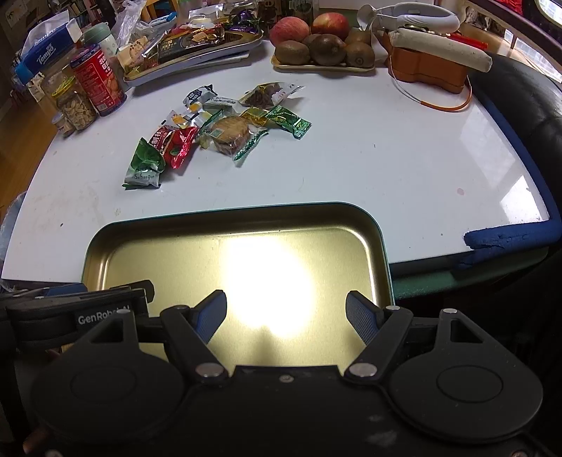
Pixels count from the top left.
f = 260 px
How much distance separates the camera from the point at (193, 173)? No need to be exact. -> 12 in.
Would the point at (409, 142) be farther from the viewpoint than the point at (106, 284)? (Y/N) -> Y.
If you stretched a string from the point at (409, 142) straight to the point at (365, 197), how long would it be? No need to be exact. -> 5 in.
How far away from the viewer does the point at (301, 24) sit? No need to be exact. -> 15 in.
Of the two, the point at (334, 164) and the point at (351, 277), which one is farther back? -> The point at (334, 164).
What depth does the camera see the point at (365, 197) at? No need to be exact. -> 11 in.
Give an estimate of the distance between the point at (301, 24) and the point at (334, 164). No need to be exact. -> 12 in.
